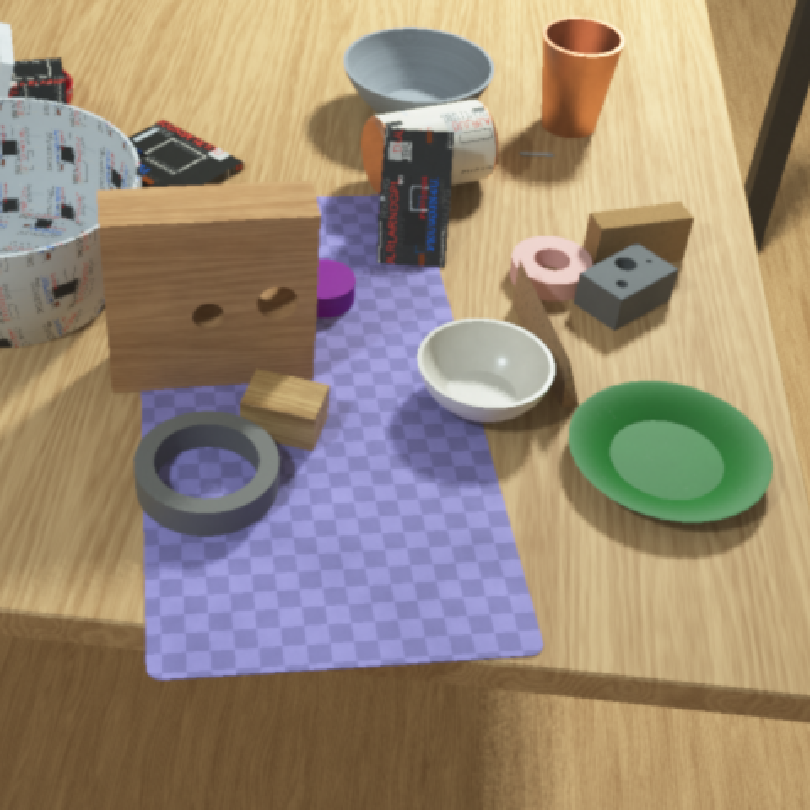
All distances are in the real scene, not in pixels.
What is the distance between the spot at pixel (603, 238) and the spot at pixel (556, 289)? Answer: 6.5 cm
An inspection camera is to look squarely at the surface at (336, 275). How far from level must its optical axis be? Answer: 90 deg
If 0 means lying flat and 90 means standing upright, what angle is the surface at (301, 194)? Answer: 0 deg
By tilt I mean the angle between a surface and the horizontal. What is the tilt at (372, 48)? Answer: 63 deg
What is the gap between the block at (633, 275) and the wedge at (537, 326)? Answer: 3.8 cm
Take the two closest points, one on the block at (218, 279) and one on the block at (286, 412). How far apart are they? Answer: 2.0 cm
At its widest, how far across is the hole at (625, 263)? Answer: 1.9 cm
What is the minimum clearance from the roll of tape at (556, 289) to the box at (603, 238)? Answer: 0.6 cm
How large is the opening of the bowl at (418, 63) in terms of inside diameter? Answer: 14.3 cm
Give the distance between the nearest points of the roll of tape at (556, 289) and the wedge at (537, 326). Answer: 0.8 cm
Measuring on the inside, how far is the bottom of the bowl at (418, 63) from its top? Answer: 5.0 cm
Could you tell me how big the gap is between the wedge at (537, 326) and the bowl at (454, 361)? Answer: 0.8 cm
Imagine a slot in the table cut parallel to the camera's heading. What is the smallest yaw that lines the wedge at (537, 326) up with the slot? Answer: 17 deg
